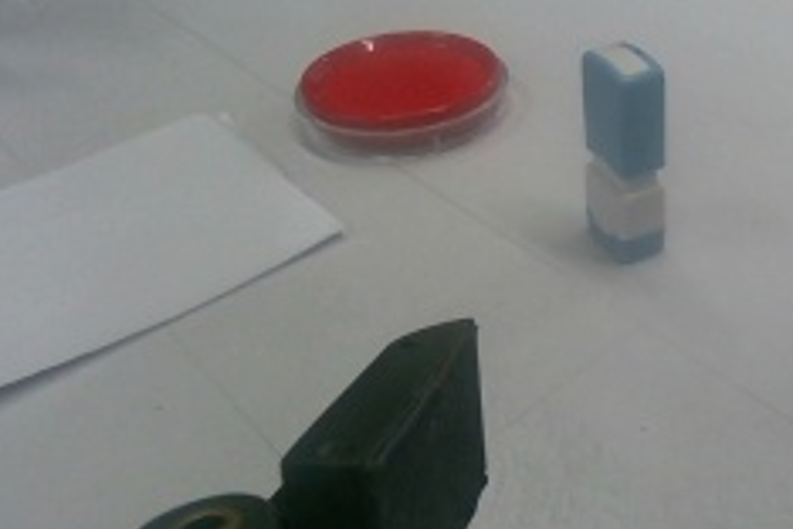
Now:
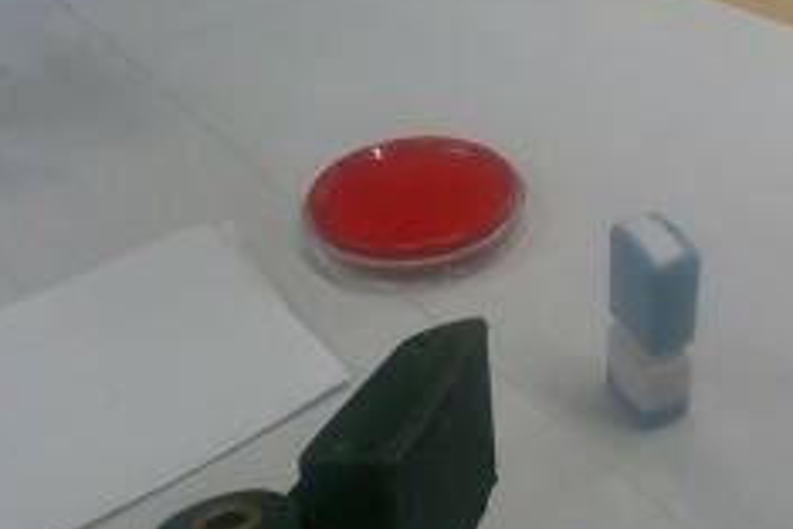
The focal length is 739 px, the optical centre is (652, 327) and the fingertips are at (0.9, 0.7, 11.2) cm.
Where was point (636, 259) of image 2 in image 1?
[605, 77]
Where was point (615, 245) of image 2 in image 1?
[586, 72]
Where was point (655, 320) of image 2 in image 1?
[626, 134]
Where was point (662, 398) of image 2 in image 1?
[637, 228]
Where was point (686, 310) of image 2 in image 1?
[655, 128]
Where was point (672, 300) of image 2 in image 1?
[641, 114]
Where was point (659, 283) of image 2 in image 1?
[627, 97]
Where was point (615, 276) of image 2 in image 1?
[588, 107]
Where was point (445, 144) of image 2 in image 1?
[433, 36]
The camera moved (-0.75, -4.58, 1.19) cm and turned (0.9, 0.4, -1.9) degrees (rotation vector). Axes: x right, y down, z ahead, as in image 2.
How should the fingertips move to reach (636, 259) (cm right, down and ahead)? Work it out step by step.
Match in image 1: (605, 77)
Lens distortion: small
Corrected for the turn = (605, 77) rotated by (-0.9, -0.4, 1.9) degrees = (608, 88)
Shift in y = 88 - 259 = -171 px
Pixels from centre = 88 - 327 = -239 px
Depth = (focal length · move down - pixels from centre · move ahead) / shift = (739 · (-4.58) - (-239) · 1.19) / (-171) = (-3384.62 - (-284.41)) / (-171) = -3100.21 / (-171) = 18.1 cm
Right of the camera = (x - centre x) · depth / focal length = (636 - 652) · 18.1 / 739 = -0.4 cm
Down from the camera = (y - centre y) · depth / focal length = (259 - 327) · 18.1 / 739 = -1.7 cm
Offset = (right, down, depth) - fingertips = (-0.4, -1.7, 18.1) - (0.9, 0.7, 11.2) = (-1.3, -2.4, 6.9) cm
Between the fingers? no
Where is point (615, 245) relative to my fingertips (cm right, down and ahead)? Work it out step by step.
Match in image 1: (586, 72)
Lens distortion: small
Corrected for the turn = (586, 72) rotated by (-0.9, -0.4, 1.9) degrees = (589, 83)
Shift in y = 83 - 245 = -162 px
Pixels from centre = 83 - 327 = -244 px
Depth = (focal length · move down - pixels from centre · move ahead) / shift = (739 · (-4.58) - (-244) · 1.19) / (-162) = (-3384.62 - (-290.36)) / (-162) = -3094.26 / (-162) = 19.1 cm
Right of the camera = (x - centre x) · depth / focal length = (615 - 652) · 19.1 / 739 = -1.0 cm
Down from the camera = (y - centre y) · depth / focal length = (245 - 327) · 19.1 / 739 = -2.1 cm
Offset = (right, down, depth) - fingertips = (-1.0, -2.1, 19.1) - (0.9, 0.7, 11.2) = (-1.9, -2.8, 7.9) cm
Between the fingers? no
